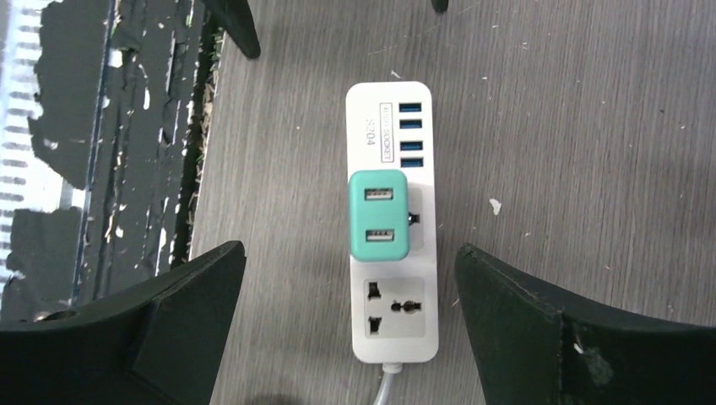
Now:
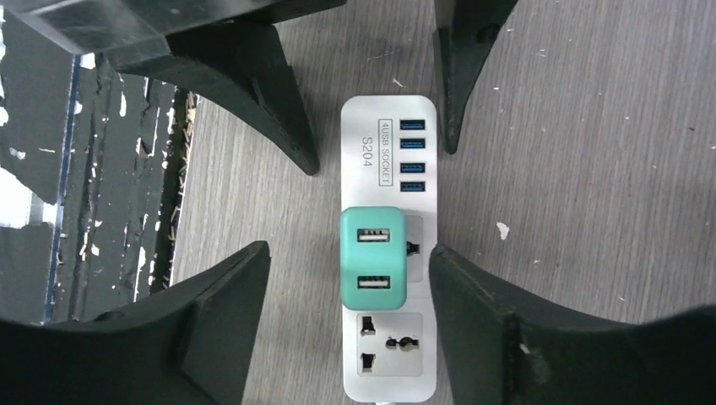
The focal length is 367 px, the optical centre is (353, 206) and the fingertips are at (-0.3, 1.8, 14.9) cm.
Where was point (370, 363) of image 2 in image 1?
[376, 326]
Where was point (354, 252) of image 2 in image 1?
[361, 209]
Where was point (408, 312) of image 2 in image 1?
[411, 277]
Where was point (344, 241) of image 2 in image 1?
[353, 199]
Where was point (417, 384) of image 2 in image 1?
[420, 344]
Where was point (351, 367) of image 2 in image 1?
[359, 329]
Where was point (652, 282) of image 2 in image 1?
[634, 251]
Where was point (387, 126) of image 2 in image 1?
[388, 109]
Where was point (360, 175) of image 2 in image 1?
[364, 152]
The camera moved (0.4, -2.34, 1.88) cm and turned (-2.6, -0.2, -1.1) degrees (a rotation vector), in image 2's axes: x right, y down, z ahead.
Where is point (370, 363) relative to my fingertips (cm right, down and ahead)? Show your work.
Same point in image 1: (376, 326)
Lens distortion: small
With the camera's turn undone = (376, 326) rotated by (2.6, 0.2, 1.1) degrees = (375, 308)
Disparity in y = 308 − 363 = -55 px
Pixels from centre = 308 − 206 = 102 px
Depth = (focal length × move down − pixels from centre × move ahead) / disparity = (367 × (-2.34) − 102 × 1.88) / (-55) = (-858.78 − 191.76) / (-55) = -1050.54 / (-55) = 19.1 cm
Right of the camera = (x − centre x) × depth / focal length = (370 − 353) × 19.1 / 367 = 0.9 cm
Down from the camera = (y − centre y) × depth / focal length = (363 − 206) × 19.1 / 367 = 8.2 cm
Offset = (right, down, depth) − fingertips = (0.9, 8.2, 19.1) − (-0.3, 1.8, 14.9) = (1.2, 6.4, 4.2) cm
Between the fingers? no
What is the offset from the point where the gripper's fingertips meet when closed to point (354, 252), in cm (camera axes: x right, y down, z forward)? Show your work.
Same point in image 1: (361, 209)
Lens distortion: small
With the camera's turn undone = (361, 209) rotated by (2.6, 0.2, 1.1) degrees = (362, 193)
Disparity in y = 193 − 252 = -59 px
Pixels from centre = 193 − 206 = -13 px
Depth = (focal length × move down − pixels from centre × move ahead) / disparity = (367 × (-2.34) − (-13) × 1.88) / (-59) = (-858.78 − (-24.44)) / (-59) = -834.34 / (-59) = 14.1 cm
Right of the camera = (x − centre x) × depth / focal length = (354 − 353) × 14.1 / 367 = 0.0 cm
Down from the camera = (y − centre y) × depth / focal length = (252 − 206) × 14.1 / 367 = 1.8 cm
Offset = (right, down, depth) − fingertips = (0.0, 1.8, 14.1) − (-0.3, 1.8, 14.9) = (0.3, 0.0, -0.8) cm
Between the fingers? yes
